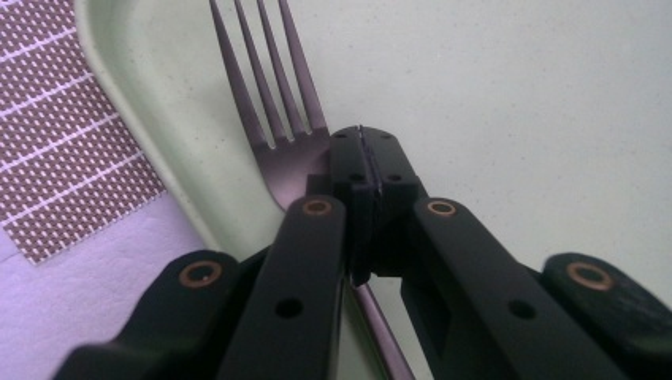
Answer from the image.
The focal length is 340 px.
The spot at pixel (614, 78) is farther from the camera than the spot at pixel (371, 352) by 3.8 centimetres.
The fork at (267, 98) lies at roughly 9.9 centimetres from the camera.
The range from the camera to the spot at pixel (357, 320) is 9.7 centimetres.
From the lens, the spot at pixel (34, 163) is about 8.9 centimetres away.
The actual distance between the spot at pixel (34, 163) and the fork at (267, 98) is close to 6.3 centimetres.
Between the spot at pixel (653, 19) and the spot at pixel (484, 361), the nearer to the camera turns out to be the spot at pixel (484, 361).
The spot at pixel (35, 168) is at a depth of 8.9 centimetres.
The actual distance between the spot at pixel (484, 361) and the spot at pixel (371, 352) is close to 5.1 centimetres.
